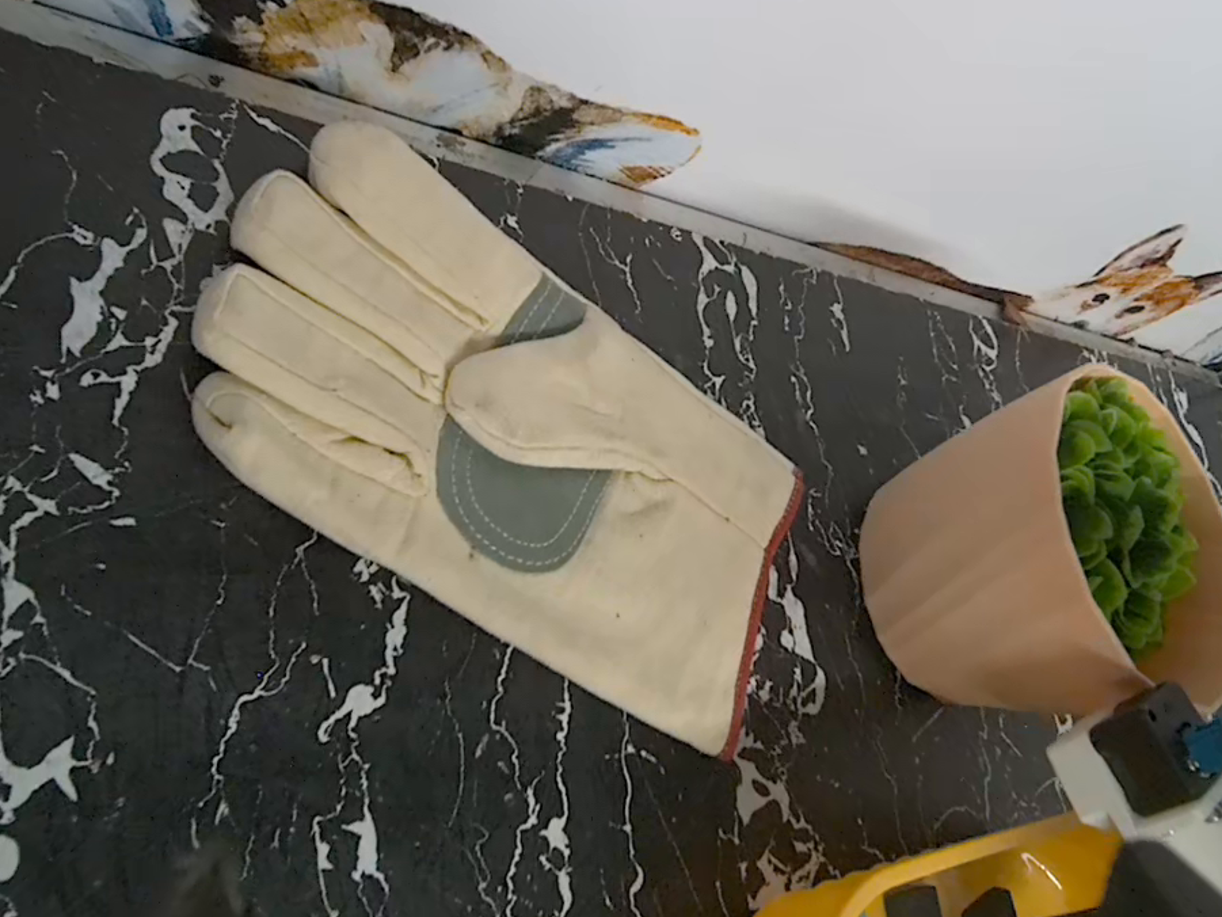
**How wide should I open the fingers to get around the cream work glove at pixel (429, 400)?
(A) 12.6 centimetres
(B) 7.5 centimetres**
A

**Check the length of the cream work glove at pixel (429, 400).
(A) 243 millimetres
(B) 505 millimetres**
A

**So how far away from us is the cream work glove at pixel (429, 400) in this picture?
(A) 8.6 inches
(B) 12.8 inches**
B

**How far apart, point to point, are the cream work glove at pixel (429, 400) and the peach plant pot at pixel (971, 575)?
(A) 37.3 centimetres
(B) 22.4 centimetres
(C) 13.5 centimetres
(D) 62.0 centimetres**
B

